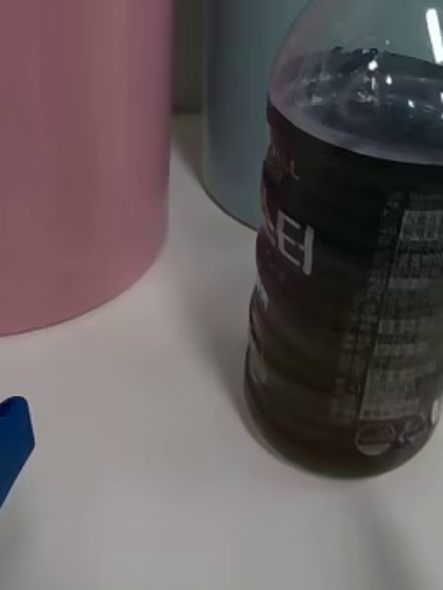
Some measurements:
- Could you tell me how far apart the bottle at [385, 184] and the spot at pixel [416, 502] really are? [centimeters] Number only.
= 11.6
- Range to the spot at pixel [308, 253]? [centimeters] Number only.
= 17.3
- How far is the spot at pixel [409, 250] from me, looking through this camera? [centimeters] Number only.
= 16.0
- What's the camera's distance to the spot at pixel [18, 52]? [centimeters] Number only.
= 20.6
- Which object lies further away from the lens, the spot at pixel [367, 246] or the spot at pixel [37, 76]?
= spot at pixel [37, 76]
- How distant is the spot at pixel [37, 76] from the spot at pixel [350, 459]? [centimeters] Number only.
= 15.4
- how far is the spot at pixel [367, 246] from the spot at pixel [409, 250] in real life
[centimeters] Number only.
= 1.0
